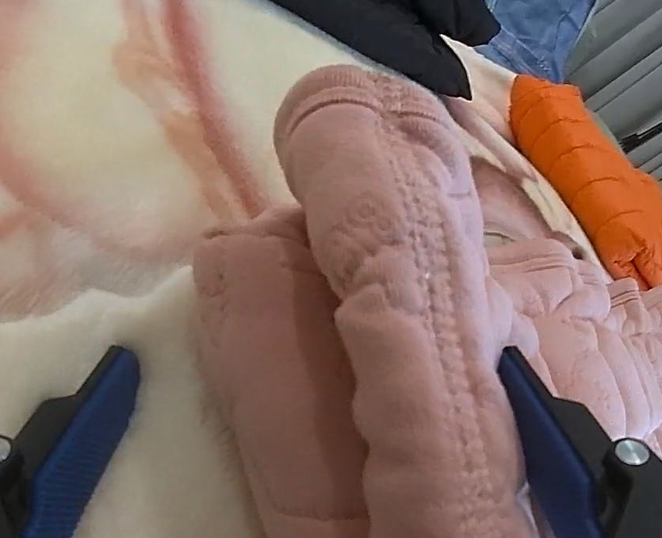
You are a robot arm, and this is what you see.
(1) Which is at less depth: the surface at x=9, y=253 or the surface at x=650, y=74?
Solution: Between the surface at x=650, y=74 and the surface at x=9, y=253, the nearer to the camera turns out to be the surface at x=9, y=253.
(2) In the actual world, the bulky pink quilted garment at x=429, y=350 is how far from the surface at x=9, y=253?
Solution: The distance separating the bulky pink quilted garment at x=429, y=350 and the surface at x=9, y=253 is roughly 9.9 cm.
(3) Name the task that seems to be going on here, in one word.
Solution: Folding
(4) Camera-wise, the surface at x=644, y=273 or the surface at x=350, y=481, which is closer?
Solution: Out of the surface at x=644, y=273 and the surface at x=350, y=481, closest to the camera is the surface at x=350, y=481.
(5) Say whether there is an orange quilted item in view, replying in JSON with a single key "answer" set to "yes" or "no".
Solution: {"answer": "yes"}
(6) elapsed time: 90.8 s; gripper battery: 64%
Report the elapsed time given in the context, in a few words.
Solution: 90.8 s
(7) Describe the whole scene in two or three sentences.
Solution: A thick pink padded garment lies bunched up between two blue-padded gripper fingers, on a fluffy cream cover with pinkish-brown patterns. Behind it are a bright orange quilted item, something black and puffy, and a piece of blue fabric. A grey ridged surface shows in the top right corner.
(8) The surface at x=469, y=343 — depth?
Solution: The depth of the surface at x=469, y=343 is 8.8 cm.
